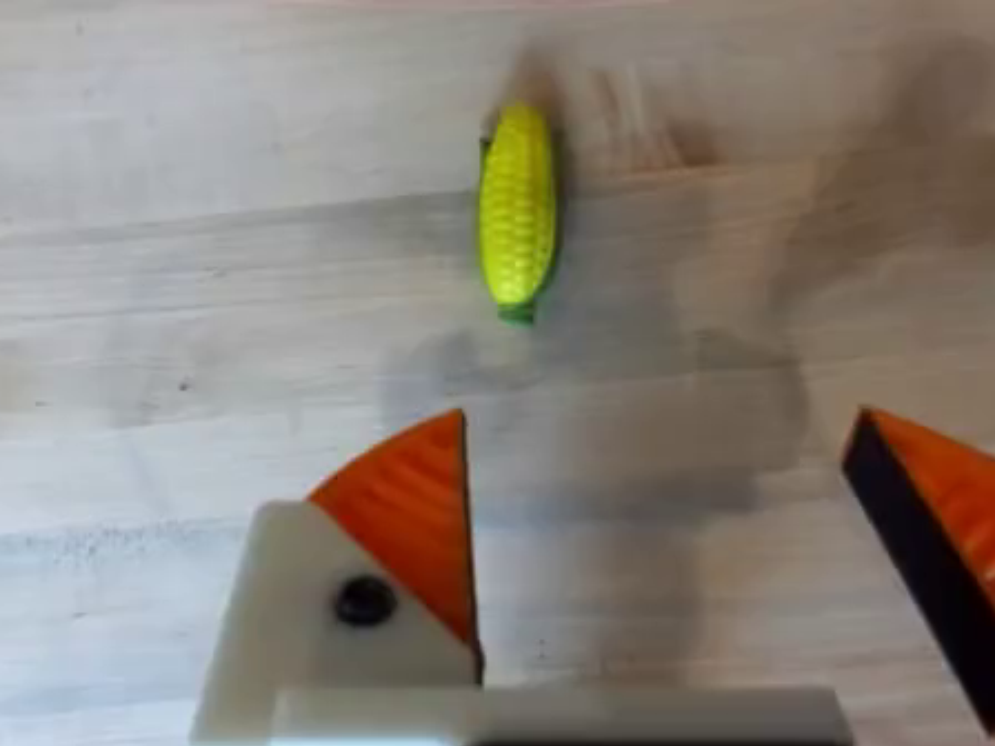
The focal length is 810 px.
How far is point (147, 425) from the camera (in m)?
0.373
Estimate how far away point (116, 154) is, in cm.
35.7
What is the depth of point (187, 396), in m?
0.371
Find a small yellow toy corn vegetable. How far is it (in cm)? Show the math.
Position in the image: (516, 178)
Edges: (518, 105), (518, 323)
Apparent size = 323 - 105 = 218 px
Actual size ≈ 8.9 cm
Distance from the camera = focal length * actual size / apparent size = 810 * 8.9 / 218 = 33.1 cm
